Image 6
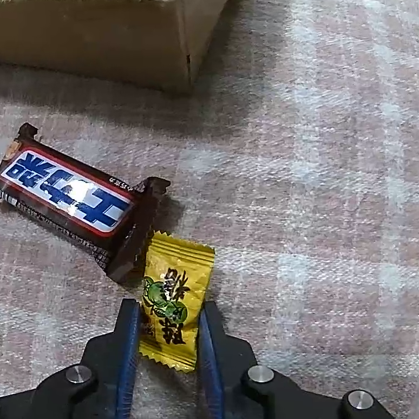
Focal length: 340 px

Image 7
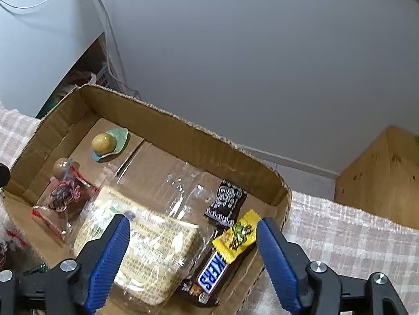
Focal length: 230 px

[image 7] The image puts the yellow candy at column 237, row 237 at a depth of nineteen centimetres.
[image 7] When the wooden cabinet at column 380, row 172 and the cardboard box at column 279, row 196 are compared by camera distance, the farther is the wooden cabinet.
